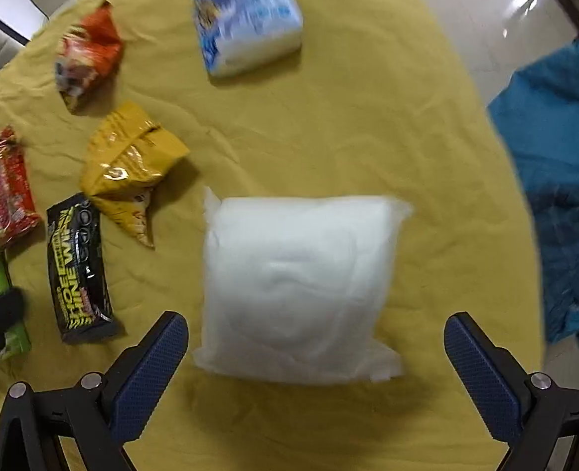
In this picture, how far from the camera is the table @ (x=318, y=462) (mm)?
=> 195 mm
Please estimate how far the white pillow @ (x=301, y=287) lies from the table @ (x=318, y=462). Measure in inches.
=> 6.5 in
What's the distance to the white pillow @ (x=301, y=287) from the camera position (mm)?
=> 141 mm
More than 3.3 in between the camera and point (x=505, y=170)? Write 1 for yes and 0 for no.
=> 1
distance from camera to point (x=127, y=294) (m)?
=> 0.203 m
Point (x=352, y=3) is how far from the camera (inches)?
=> 6.7 in
